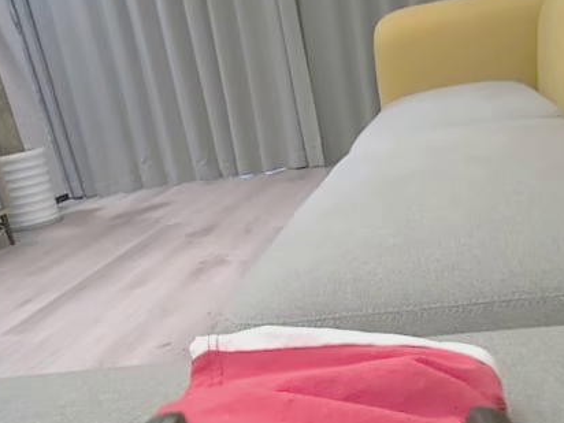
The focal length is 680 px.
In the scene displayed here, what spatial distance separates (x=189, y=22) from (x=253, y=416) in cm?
377.9

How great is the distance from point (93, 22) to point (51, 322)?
2.45 meters

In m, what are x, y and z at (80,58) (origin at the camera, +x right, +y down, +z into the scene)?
(-1.101, -0.809, 4.057)

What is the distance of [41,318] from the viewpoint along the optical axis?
1997mm

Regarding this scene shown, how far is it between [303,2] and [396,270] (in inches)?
127.25

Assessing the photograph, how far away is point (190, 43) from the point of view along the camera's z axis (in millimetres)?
3898

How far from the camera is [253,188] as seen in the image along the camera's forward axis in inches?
137.96

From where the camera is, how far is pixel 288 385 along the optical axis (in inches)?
11.72

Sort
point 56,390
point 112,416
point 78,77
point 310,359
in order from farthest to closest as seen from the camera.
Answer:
point 78,77
point 56,390
point 112,416
point 310,359

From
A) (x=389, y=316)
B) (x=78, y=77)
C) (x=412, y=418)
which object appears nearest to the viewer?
(x=412, y=418)

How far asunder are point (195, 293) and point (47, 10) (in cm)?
265.4

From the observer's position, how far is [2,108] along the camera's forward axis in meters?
3.47

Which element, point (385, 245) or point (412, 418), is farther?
point (385, 245)

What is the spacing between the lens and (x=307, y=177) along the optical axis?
3484mm

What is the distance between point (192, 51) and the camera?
3904mm

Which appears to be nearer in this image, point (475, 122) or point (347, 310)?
point (347, 310)

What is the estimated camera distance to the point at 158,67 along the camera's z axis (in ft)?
13.01

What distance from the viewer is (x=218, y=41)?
3861 millimetres

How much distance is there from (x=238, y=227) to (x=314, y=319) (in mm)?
2043

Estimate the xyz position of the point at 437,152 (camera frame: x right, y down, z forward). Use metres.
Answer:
(0.273, -0.100, 1.231)

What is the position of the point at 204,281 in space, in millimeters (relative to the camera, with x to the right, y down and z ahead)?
(-233, 210, 2059)

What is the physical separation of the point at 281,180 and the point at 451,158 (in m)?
2.38

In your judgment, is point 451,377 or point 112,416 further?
point 112,416
